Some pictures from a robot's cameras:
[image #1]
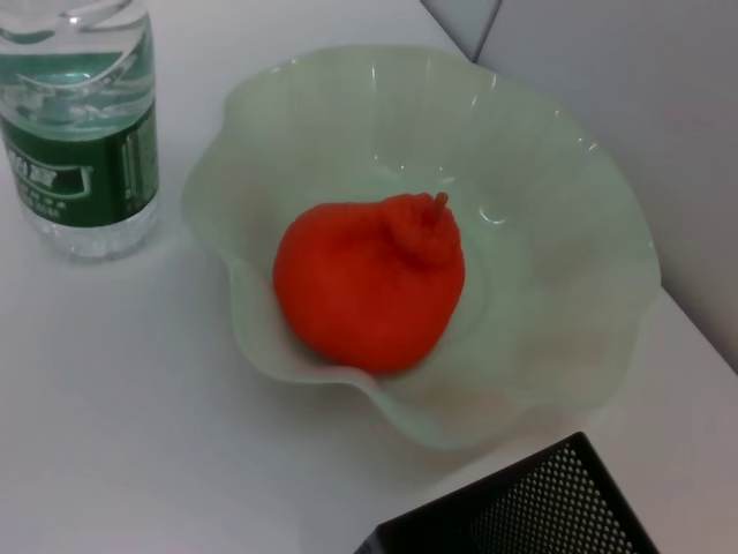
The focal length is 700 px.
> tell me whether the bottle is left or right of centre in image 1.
left
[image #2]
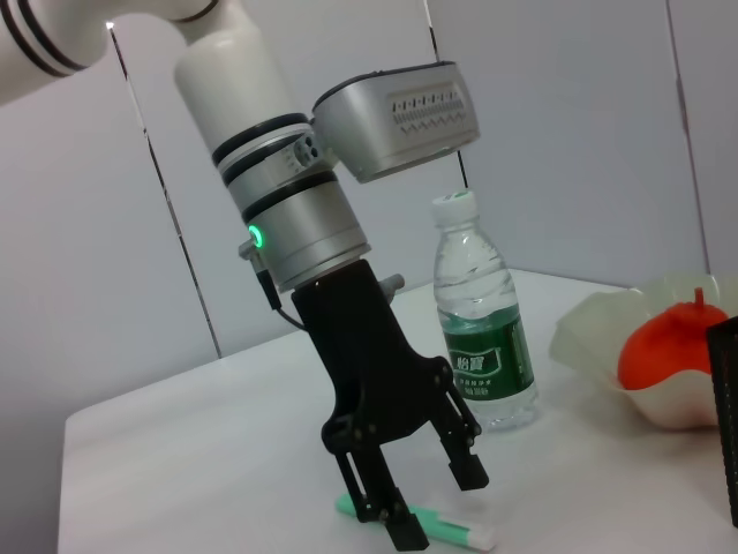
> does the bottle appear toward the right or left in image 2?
right
